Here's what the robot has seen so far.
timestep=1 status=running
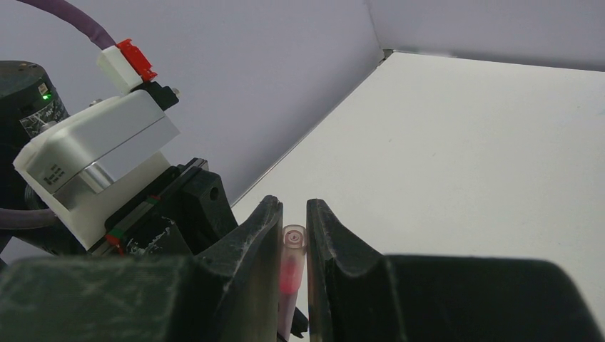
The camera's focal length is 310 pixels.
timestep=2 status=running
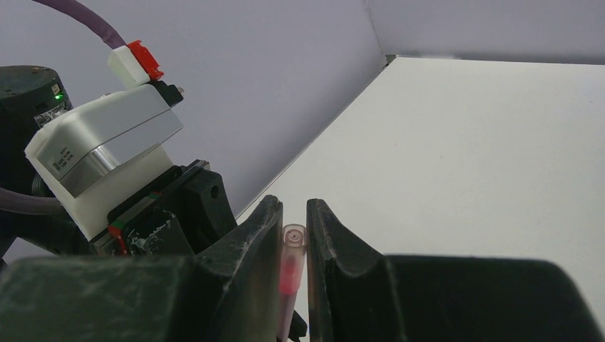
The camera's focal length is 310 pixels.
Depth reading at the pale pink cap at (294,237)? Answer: 129mm
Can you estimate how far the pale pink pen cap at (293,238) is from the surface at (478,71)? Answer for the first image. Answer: 599mm
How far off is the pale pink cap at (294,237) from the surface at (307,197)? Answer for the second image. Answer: 437mm
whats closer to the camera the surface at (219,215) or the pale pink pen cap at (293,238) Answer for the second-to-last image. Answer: the pale pink pen cap at (293,238)
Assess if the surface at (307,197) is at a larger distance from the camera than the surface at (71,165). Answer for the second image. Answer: yes
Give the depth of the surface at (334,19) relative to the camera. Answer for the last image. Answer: 711mm
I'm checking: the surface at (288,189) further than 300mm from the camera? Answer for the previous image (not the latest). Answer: yes
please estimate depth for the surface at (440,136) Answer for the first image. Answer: 519mm
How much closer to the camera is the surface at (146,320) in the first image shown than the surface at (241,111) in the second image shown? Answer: 631mm
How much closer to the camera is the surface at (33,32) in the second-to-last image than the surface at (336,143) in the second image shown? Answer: 175mm
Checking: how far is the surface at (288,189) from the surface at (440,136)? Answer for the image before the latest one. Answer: 293mm
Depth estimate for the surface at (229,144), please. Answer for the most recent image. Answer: 670mm
